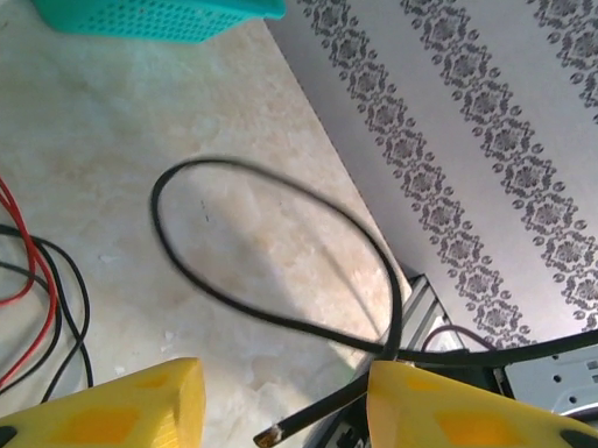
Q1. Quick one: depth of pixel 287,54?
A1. 0.764 m

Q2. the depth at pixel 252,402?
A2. 0.375 m

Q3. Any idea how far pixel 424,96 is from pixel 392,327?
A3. 0.342 m

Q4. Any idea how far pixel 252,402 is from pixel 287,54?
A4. 0.581 m

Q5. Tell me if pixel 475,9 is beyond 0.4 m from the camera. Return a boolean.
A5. true

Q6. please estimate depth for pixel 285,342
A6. 0.433 m

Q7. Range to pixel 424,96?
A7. 0.681 m

